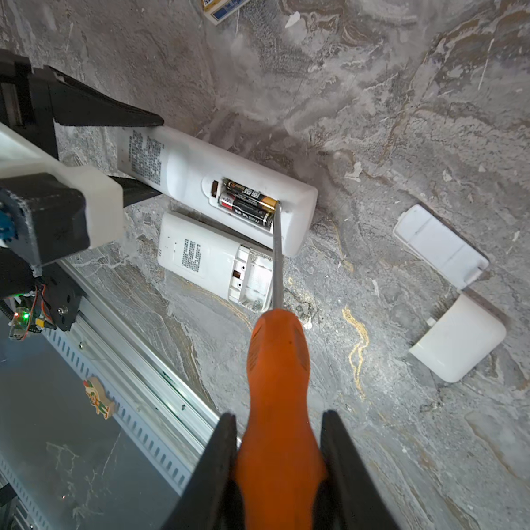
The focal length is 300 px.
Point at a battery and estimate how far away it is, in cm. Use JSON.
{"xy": [239, 190], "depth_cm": 21.3}
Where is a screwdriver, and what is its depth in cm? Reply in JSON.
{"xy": [280, 473], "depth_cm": 6.7}
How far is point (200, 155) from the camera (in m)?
0.216
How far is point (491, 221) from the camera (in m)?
0.191
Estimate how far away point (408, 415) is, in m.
0.232
